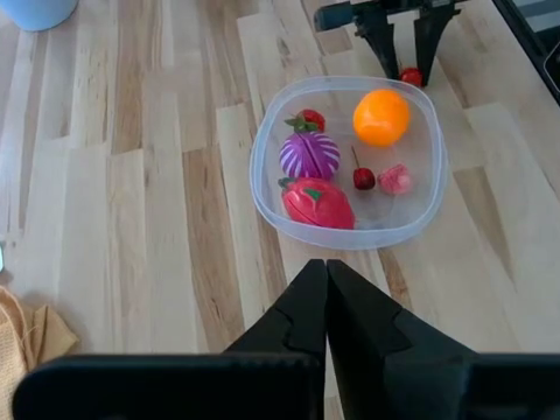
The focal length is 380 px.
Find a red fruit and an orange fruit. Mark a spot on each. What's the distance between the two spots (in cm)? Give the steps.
Red fruit: pixel (315, 203), depth ~ 33.2 cm
Orange fruit: pixel (383, 111), depth ~ 35.8 cm
Difference across the image ~ 11.0 cm
Depth difference = 35.8 - 33.2 = 2.6 cm
Straight-line distance = sqrt(difference across the image**2 + depth difference**2) = sqrt(11.0**2 + 2.6**2) = 11.3 cm
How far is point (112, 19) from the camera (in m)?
0.52
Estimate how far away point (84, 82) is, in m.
0.48
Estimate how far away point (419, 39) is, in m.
0.38
